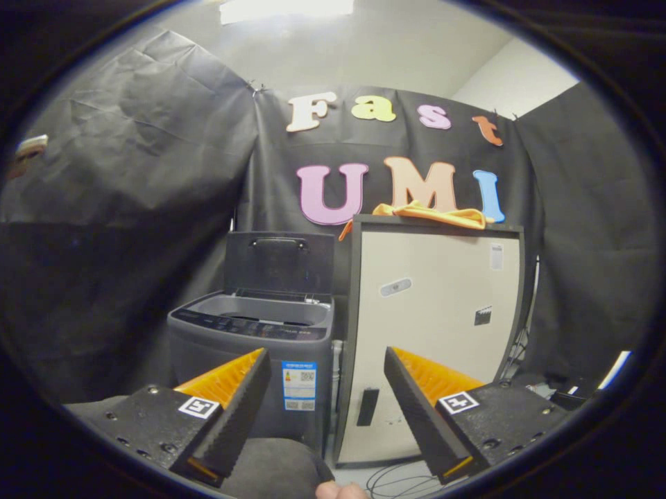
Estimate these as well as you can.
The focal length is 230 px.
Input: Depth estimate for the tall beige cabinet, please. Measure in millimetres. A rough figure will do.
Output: ~363 mm
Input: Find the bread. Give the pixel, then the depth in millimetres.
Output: This photo doesn't show any bread.
